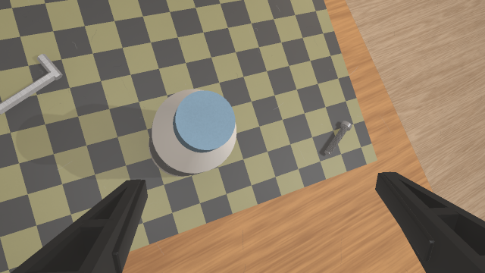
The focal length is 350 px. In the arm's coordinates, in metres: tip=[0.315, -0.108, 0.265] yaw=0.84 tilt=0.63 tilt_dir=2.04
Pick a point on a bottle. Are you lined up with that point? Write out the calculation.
Bottle: at (192, 133)
Where the gripper would land if lowered straight down: (188, 187)
Offset right in the picture ~ -0.012 m
Offset up in the picture ~ 0.025 m
Picture right, in the arm's axes = (cos(yaw), sin(yaw)) = (cos(0.84), sin(0.84)) = (0.667, 0.745)
Picture up, in the arm's axes = (-sin(yaw), cos(yaw)) = (-0.745, 0.667)
Move = offset right * picture right + offset up * picture up = -0.012 * (0.667, 0.745) + 0.025 * (-0.745, 0.667) = (-0.027, 0.008) m
New position = tip + move = (0.315, -0.108) + (-0.027, 0.008) = (0.288, -0.100) m
Length of the move = sqrt((-0.027)**2 + 0.008**2) = 0.028 m
Lined up (within 0.02 m)? 0.028 >= 0.02, so no
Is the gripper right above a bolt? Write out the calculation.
Bolt: at (338, 136)
Where the gripper would land if lowered straight down: (188, 187)
Offset right in the picture ~ 0.129 m
Offset up in the picture ~ 0.039 m
Picture right, in the arm's axes = (cos(yaw), sin(yaw)) = (cos(0.84), sin(0.84)) = (0.667, 0.745)
Picture up, in the arm's axes = (-sin(yaw), cos(yaw)) = (-0.745, 0.667)
Move = offset right * picture right + offset up * picture up = 0.129 * (0.667, 0.745) + 0.039 * (-0.745, 0.667) = (0.057, 0.122) m
New position = tip + move = (0.315, -0.108) + (0.057, 0.122) = (0.372, 0.014) m
Length of the move = sqrt(0.057**2 + 0.122**2) = 0.135 m
Lined up (within 0.02 m)? 0.135 >= 0.02, so no
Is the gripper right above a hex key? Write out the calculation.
Hex key: at (34, 86)
Where the gripper would land if lowered straight down: (188, 187)
Offset right in the picture ~ -0.107 m
Offset up in the picture ~ 0.072 m
Picture right, in the arm's axes = (cos(yaw), sin(yaw)) = (cos(0.84), sin(0.84)) = (0.667, 0.745)
Picture up, in the arm's axes = (-sin(yaw), cos(yaw)) = (-0.745, 0.667)
Move = offset right * picture right + offset up * picture up = -0.107 * (0.667, 0.745) + 0.072 * (-0.745, 0.667) = (-0.125, -0.032) m
New position = tip + move = (0.315, -0.108) + (-0.125, -0.032) = (0.190, -0.140) m
Length of the move = sqrt((-0.125)**2 + (-0.032)**2) = 0.129 m
Lined up (within 0.02 m)? 0.129 >= 0.02, so no
